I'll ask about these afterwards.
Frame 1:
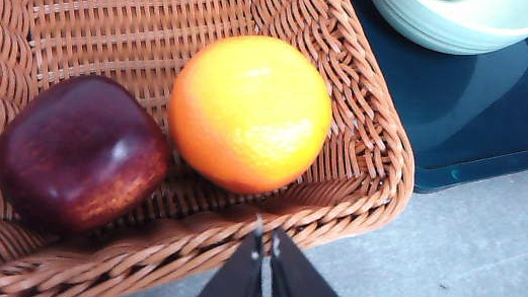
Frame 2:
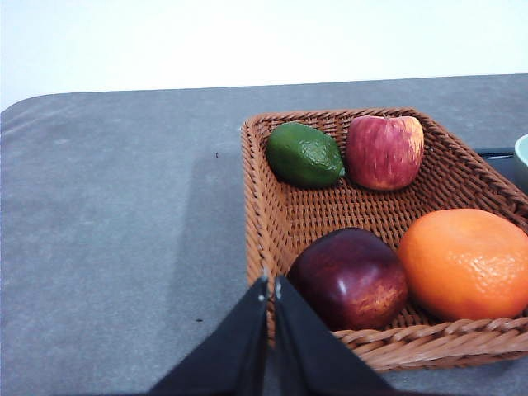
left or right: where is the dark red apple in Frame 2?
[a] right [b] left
a
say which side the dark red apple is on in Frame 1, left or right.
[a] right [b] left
b
